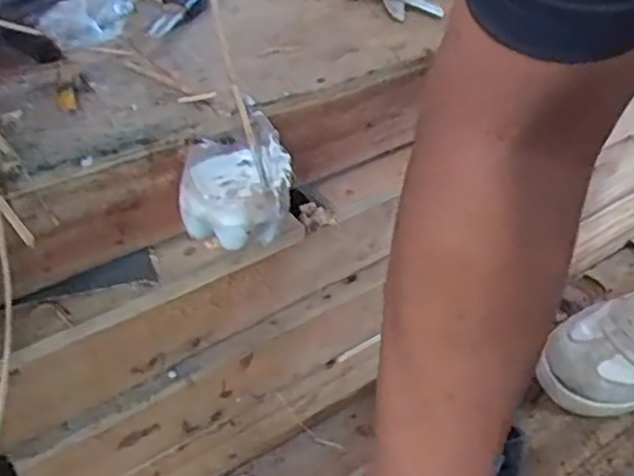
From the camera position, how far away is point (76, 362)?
347mm

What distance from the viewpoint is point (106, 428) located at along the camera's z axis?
375mm

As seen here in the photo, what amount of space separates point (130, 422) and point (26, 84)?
0.198m

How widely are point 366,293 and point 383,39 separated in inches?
6.74

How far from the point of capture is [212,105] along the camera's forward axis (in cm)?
35.2

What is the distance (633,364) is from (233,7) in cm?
43.1

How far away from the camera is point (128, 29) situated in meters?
0.425

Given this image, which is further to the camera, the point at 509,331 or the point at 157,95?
the point at 157,95

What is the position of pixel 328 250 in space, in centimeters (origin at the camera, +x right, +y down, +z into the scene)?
(0.8, 0.8, 43.3)

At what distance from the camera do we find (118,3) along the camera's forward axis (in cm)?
44.0

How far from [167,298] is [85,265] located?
0.045 meters

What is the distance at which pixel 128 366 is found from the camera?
376 millimetres

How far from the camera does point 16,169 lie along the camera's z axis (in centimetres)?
30.0

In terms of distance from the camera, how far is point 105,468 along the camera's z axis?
1.300 feet

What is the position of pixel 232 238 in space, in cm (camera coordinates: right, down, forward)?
(-4.2, 0.0, 33.1)

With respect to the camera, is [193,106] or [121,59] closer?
[193,106]

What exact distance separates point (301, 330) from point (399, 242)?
17.3 centimetres

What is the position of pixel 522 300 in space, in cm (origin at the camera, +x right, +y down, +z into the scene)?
(8.2, 2.5, 26.8)

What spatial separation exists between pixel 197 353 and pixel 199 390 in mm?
27

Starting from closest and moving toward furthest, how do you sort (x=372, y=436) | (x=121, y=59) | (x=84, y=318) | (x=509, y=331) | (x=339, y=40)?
(x=509, y=331)
(x=84, y=318)
(x=121, y=59)
(x=339, y=40)
(x=372, y=436)

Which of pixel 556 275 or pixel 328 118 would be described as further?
pixel 328 118

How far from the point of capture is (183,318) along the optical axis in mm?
383

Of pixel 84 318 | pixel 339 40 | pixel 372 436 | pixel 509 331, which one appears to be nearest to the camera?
pixel 509 331
